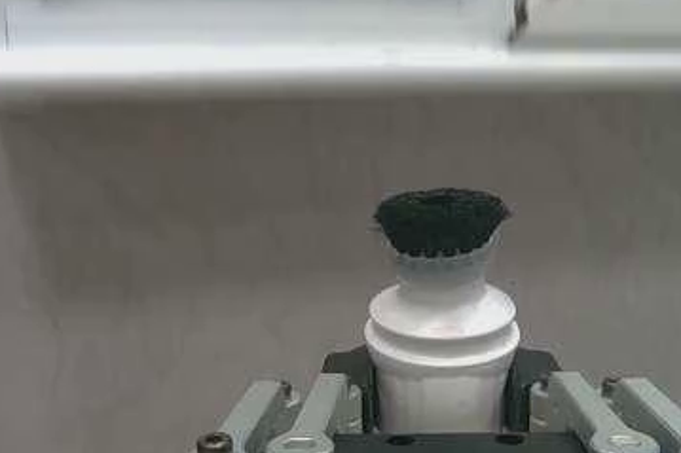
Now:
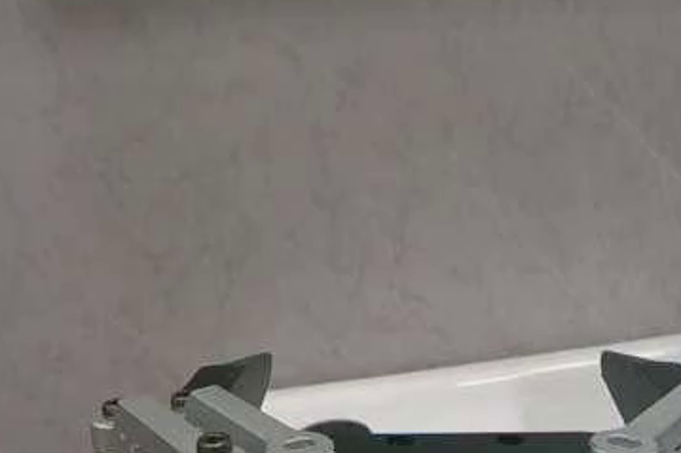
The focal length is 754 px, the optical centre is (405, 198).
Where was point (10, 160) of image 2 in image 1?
[4, 422]
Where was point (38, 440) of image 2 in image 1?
out of view
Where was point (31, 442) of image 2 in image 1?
out of view
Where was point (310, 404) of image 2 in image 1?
out of view
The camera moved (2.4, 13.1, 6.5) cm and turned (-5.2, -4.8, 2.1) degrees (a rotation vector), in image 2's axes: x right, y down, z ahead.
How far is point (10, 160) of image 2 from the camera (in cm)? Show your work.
In image 1: (4, 422)
Lens distortion: small
With the camera's turn undone = (4, 422) rotated by (5.2, 4.8, -2.1) degrees = (96, 355)
Shift in y = 355 - 160 = 195 px
Pixels from centre = 355 - 198 = 157 px
Depth = (focal length * move down - pixels from centre * move ahead) / shift = (754 * 13.1 - 157 * 6.5) / 195 = (9877.4 - 1020.5) / 195 = 8856.9 / 195 = 45.4 cm
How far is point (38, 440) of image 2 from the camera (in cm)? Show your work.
In image 1: out of view, so can't triangulate
Estimated depth ≈ 47.4 cm
